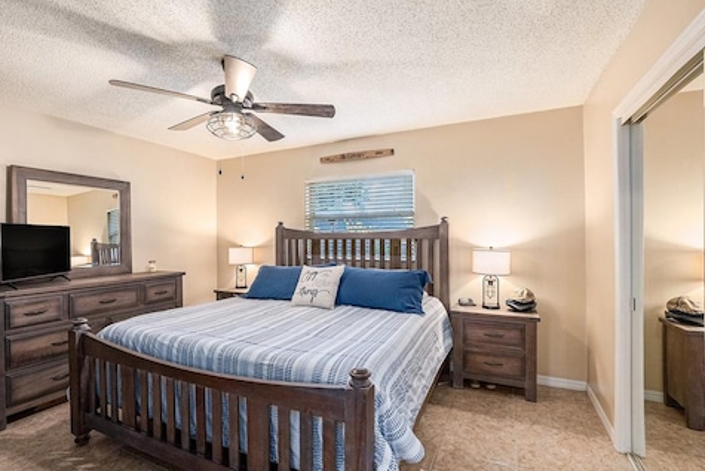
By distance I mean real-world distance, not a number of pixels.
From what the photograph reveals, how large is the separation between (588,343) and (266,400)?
293 cm

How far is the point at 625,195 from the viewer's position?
89.3 inches

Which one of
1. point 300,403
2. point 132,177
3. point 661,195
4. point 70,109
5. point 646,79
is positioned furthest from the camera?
point 132,177

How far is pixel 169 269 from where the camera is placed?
4.22 metres

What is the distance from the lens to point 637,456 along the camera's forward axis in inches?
84.4

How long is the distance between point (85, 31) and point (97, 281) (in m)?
2.10

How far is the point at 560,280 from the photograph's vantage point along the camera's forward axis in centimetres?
327

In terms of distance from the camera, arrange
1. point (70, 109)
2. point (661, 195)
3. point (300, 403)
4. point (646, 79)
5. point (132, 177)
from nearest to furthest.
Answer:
point (300, 403) < point (646, 79) < point (661, 195) < point (70, 109) < point (132, 177)

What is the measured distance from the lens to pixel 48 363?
2.60 m

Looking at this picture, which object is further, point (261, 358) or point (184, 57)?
point (184, 57)

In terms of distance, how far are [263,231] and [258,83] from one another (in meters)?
2.34

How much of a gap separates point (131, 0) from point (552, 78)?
2829 millimetres

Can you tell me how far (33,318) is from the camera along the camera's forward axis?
2517 mm

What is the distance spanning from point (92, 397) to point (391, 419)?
1.98 metres

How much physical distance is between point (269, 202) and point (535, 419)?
3700 mm

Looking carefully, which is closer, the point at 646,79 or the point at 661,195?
the point at 646,79

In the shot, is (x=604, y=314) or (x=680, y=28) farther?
(x=604, y=314)

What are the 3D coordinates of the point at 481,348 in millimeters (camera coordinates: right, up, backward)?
(1140, -1024, -3090)

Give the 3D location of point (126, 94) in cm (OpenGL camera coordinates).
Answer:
(-187, 115, -274)

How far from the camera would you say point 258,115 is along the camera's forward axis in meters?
3.23

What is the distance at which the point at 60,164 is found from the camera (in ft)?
10.4

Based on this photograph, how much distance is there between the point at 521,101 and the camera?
3.17m

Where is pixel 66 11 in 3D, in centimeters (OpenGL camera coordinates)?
(-153, 118, -177)
